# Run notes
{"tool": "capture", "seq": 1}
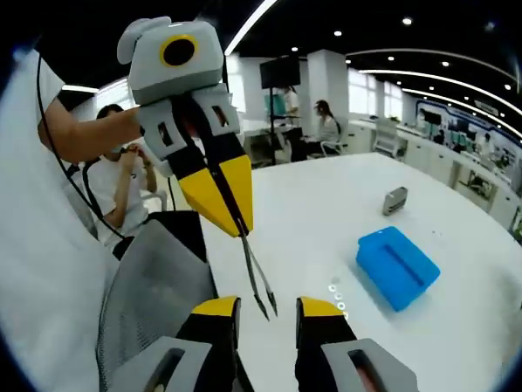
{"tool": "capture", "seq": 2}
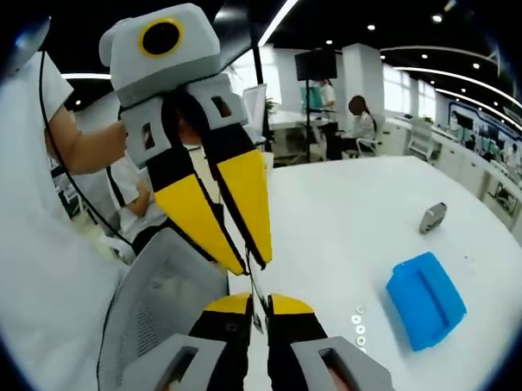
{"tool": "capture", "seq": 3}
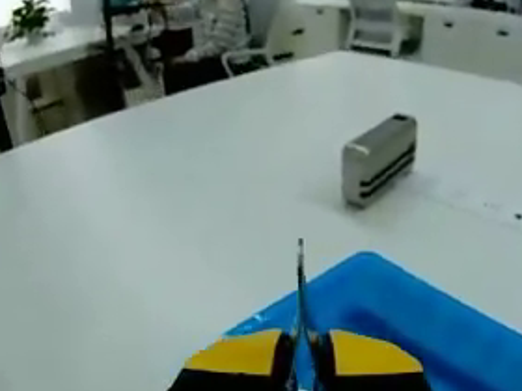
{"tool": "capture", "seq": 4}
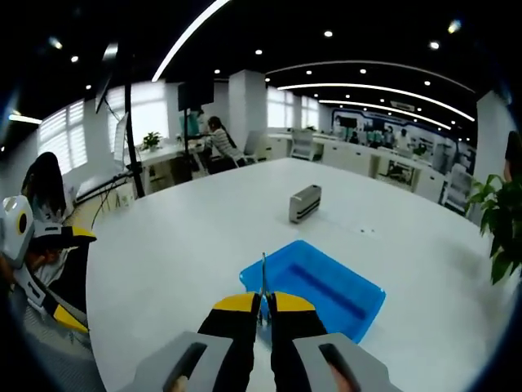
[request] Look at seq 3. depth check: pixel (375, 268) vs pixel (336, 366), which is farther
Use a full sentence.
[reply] Of pixel (375, 268) and pixel (336, 366), the more remote from the camera is pixel (375, 268).
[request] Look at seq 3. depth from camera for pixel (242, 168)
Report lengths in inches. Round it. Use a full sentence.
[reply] From the lens, pixel (242, 168) is about 19 in away.
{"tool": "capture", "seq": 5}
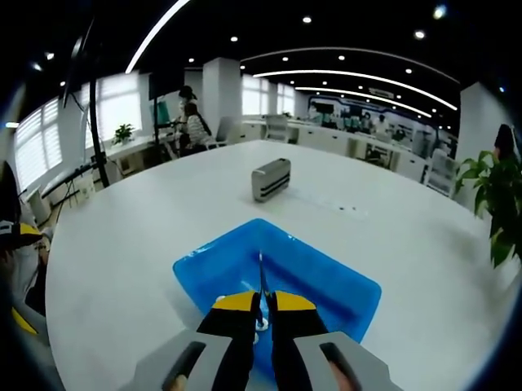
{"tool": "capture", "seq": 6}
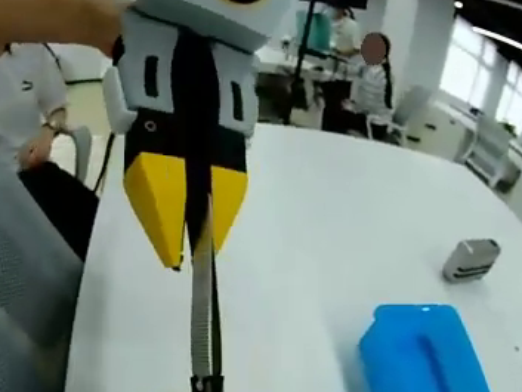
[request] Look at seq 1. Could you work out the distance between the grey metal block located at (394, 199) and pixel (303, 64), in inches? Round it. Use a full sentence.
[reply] The segment joining the grey metal block located at (394, 199) and pixel (303, 64) has a length of 192 in.
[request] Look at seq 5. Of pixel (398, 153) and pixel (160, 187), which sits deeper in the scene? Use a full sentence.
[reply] Between pixel (160, 187) and pixel (398, 153), the one that lies farther from the camera is pixel (398, 153).
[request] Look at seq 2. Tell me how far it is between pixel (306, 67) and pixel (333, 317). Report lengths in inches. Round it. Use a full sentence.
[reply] The segment joining pixel (306, 67) and pixel (333, 317) has a length of 78 in.
